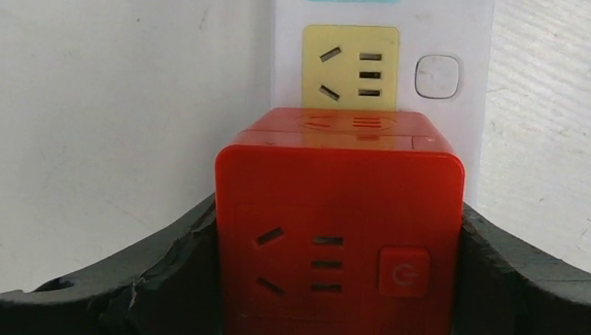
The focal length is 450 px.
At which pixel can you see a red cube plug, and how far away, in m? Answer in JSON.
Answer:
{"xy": [338, 245], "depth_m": 0.105}

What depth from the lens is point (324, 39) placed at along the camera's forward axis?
0.490ft

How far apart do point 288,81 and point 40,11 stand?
117 mm

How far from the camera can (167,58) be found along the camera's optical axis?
0.192 metres

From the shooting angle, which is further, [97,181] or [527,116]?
[97,181]

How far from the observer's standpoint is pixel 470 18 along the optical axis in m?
0.144

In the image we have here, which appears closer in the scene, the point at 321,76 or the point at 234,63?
the point at 321,76

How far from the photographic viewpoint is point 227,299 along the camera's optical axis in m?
0.112

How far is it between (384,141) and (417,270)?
0.031 m

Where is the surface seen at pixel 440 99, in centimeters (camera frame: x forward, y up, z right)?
(15.1, 2.4, 5.1)

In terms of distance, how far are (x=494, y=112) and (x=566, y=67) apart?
3.4 cm

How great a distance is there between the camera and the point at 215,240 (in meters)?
0.112

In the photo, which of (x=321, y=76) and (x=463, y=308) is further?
(x=321, y=76)

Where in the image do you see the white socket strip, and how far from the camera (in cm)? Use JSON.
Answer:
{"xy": [478, 18], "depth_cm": 14.4}

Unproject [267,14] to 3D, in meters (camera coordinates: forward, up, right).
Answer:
(0.181, 0.062, -0.011)

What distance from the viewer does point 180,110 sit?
19.7 centimetres

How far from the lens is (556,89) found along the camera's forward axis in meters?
0.172

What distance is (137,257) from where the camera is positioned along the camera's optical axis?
0.306 feet

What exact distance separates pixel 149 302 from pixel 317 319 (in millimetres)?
46
